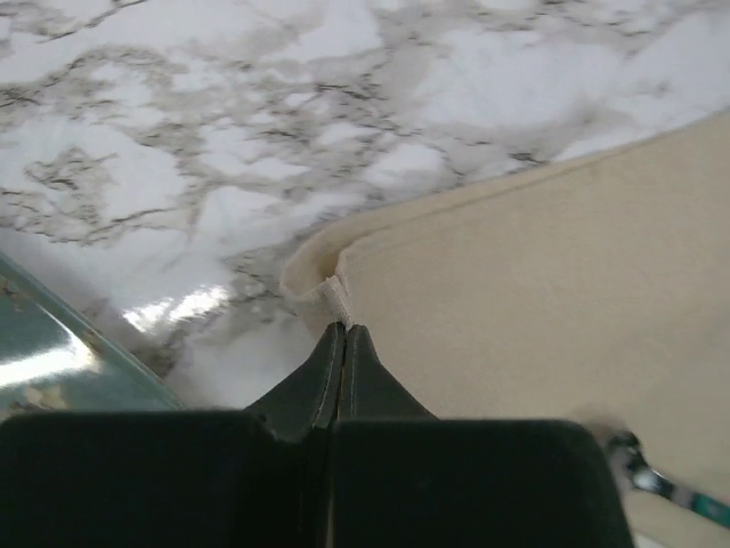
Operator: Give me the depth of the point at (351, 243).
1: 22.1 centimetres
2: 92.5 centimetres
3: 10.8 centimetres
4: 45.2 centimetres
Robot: 1
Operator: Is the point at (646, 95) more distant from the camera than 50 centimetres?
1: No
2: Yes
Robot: 1
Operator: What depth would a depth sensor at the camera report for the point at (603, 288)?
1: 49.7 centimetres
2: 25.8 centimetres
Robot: 2
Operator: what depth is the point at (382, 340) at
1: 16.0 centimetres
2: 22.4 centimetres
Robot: 2
